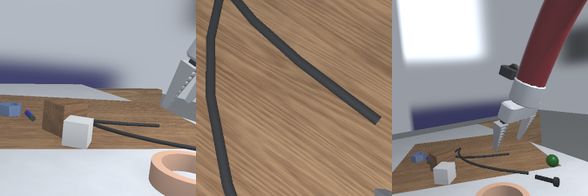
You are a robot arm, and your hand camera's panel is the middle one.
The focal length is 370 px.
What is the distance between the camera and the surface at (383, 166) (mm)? around 248 mm
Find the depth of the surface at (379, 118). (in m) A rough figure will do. around 0.25 m
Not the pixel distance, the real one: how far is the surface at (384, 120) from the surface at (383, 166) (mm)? around 31 mm
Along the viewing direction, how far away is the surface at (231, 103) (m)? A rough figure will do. around 0.25 m
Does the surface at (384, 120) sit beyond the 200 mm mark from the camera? yes
